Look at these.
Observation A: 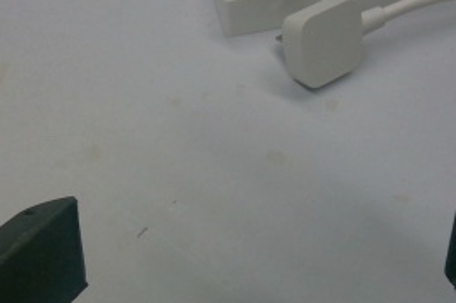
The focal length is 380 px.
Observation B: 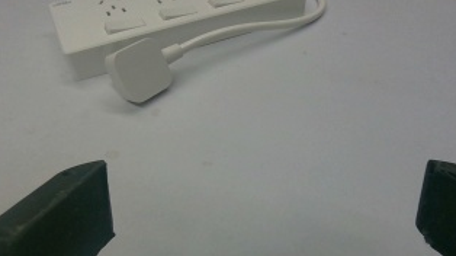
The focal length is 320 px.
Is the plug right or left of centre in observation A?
Right
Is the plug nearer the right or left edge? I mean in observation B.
Left
